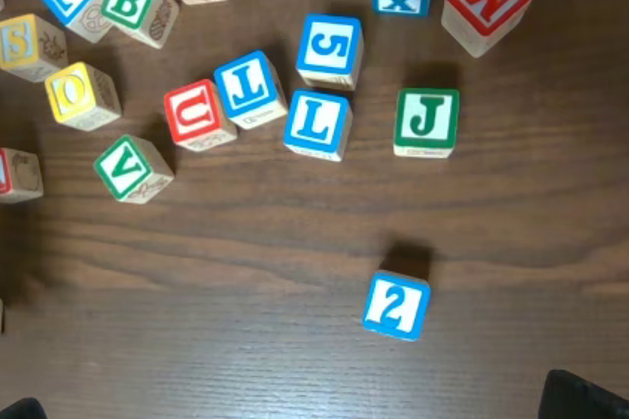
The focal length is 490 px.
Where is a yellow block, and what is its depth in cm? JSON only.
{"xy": [69, 87], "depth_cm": 29.3}
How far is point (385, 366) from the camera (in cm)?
28.2
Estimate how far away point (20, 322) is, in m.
0.34
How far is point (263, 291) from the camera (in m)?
0.30
